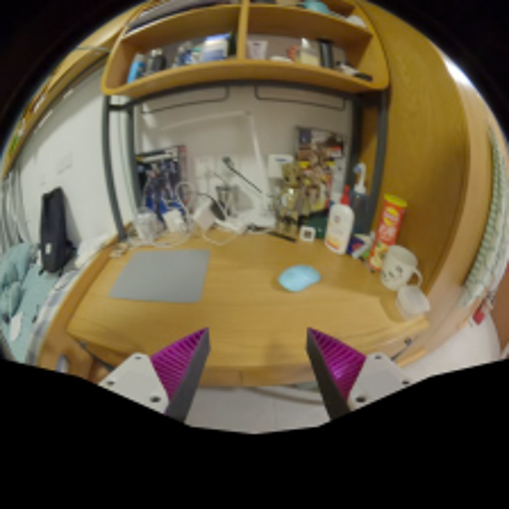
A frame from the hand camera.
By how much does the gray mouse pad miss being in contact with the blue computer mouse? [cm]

Roughly 17cm.

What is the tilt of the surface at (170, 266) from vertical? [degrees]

Roughly 90°.

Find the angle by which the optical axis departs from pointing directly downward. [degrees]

Roughly 56°.

